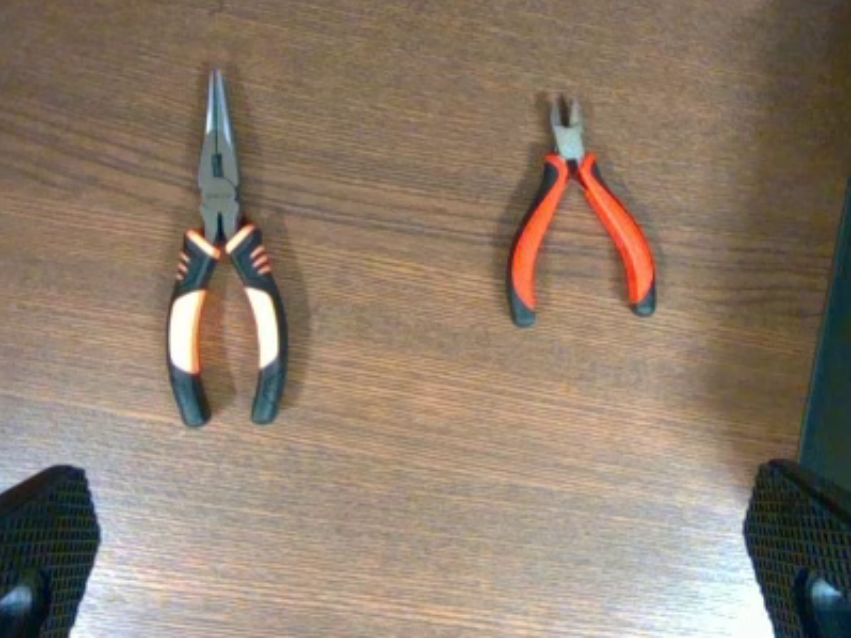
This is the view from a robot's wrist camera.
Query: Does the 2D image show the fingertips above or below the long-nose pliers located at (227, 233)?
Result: Below.
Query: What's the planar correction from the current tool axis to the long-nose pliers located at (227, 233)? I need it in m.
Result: 0.091 m to the left, 0.059 m down.
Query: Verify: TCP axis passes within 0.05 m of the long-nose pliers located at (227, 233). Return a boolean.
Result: False
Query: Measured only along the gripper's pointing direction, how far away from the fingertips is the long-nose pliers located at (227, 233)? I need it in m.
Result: Roughly 0.220 m.
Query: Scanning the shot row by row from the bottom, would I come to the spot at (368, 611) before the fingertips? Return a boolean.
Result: True.
